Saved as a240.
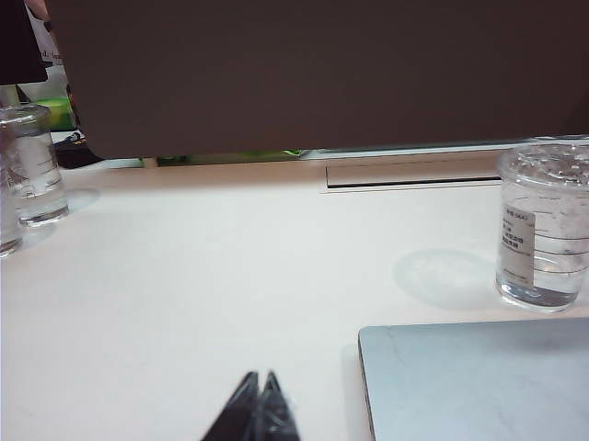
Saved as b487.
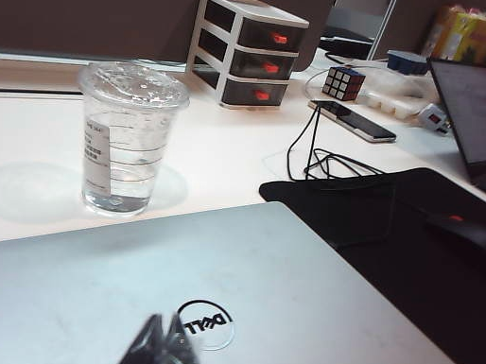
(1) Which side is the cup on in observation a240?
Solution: Right
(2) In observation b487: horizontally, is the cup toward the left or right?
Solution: Left
